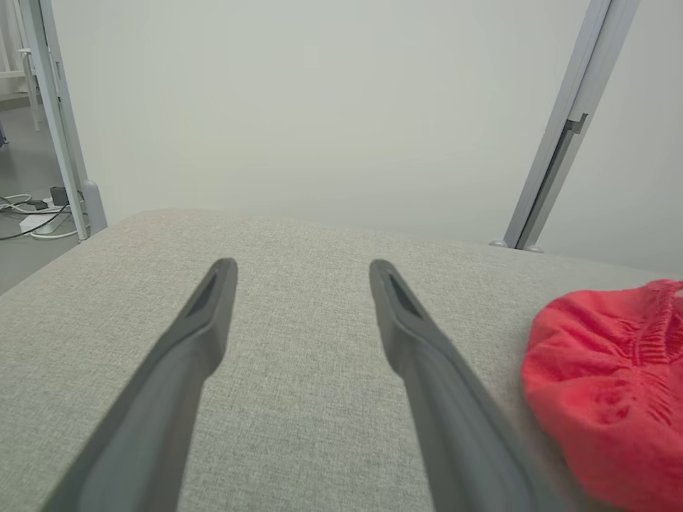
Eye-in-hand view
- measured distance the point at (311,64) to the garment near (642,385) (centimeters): 64.2
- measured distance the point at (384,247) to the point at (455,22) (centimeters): 42.8
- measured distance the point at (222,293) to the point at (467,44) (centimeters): 66.2
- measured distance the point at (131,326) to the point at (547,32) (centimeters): 71.4
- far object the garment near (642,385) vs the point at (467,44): point at (467,44)
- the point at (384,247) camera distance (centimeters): 41.8
